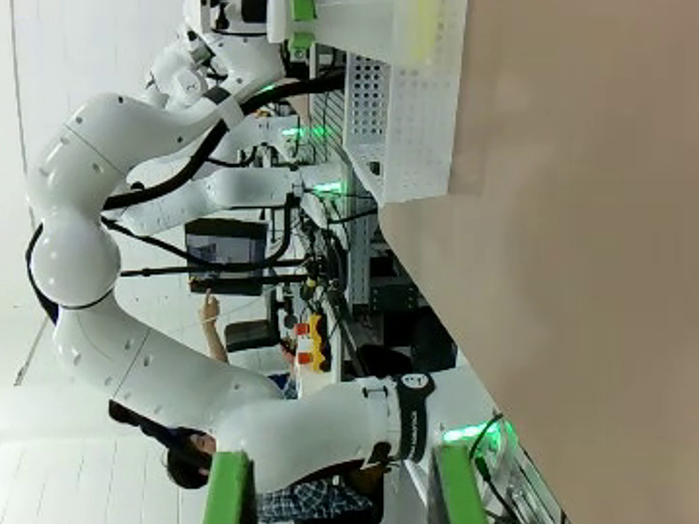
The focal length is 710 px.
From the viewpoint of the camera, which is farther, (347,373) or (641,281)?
(347,373)

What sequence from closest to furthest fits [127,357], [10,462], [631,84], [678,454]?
[678,454] → [631,84] → [127,357] → [10,462]

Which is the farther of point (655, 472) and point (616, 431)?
point (616, 431)

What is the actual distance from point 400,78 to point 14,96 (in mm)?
3822

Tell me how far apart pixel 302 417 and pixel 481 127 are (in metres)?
0.452

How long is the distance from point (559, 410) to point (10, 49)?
4.084 m

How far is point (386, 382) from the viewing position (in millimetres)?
955

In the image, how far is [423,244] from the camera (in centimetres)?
85.4

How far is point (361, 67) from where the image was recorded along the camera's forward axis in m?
0.863

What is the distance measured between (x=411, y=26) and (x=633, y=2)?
0.967ft

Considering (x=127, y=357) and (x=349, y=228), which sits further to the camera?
(x=349, y=228)

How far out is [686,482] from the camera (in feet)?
1.199

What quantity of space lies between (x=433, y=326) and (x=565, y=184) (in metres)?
2.028

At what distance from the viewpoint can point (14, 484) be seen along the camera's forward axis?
3.110 m

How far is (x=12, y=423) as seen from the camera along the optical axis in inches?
138.53

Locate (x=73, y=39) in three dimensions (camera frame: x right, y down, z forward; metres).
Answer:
(-1.609, -1.331, 3.811)

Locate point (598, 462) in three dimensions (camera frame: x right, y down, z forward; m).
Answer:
(0.177, 0.139, 0.464)

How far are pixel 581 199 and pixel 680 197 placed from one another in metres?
0.113

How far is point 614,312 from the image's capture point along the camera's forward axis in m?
0.447

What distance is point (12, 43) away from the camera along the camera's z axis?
145.62 inches

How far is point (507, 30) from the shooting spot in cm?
58.0

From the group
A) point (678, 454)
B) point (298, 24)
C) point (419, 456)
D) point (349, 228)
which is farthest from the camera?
point (349, 228)

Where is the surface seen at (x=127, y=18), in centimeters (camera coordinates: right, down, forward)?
(-129.0, -145.4, 386.8)
